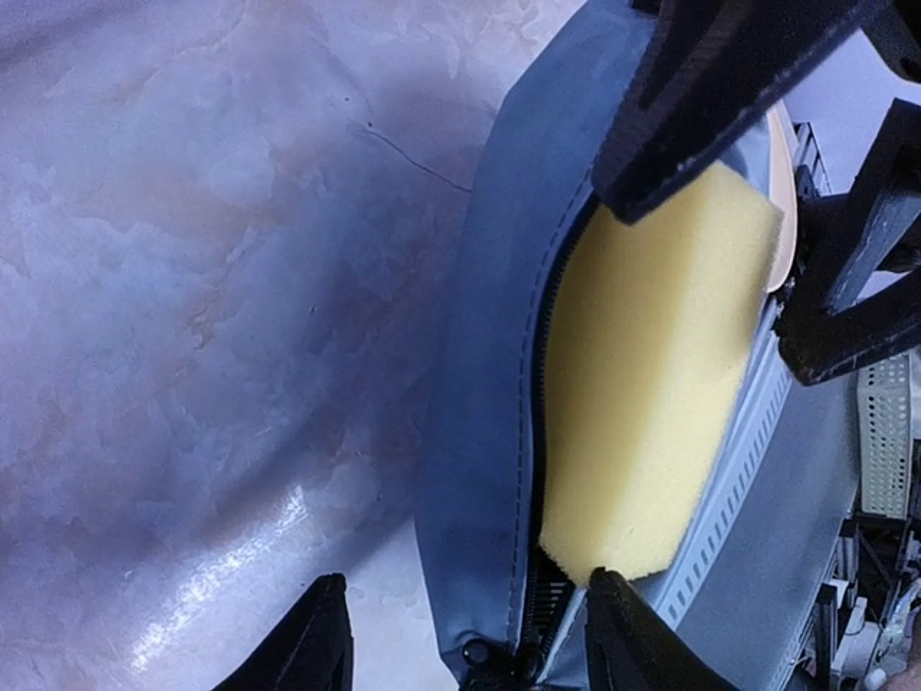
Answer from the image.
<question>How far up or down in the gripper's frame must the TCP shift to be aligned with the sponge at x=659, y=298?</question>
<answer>The TCP, moving up or down in the tool frame to center on the sponge at x=659, y=298, needs to go 5.7 centimetres up.</answer>
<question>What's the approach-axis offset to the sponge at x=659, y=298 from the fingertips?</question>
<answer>Approximately 1.7 centimetres.</answer>
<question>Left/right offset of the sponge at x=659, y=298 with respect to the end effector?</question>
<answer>3.4 centimetres to the right to line up with the sponge at x=659, y=298.</answer>
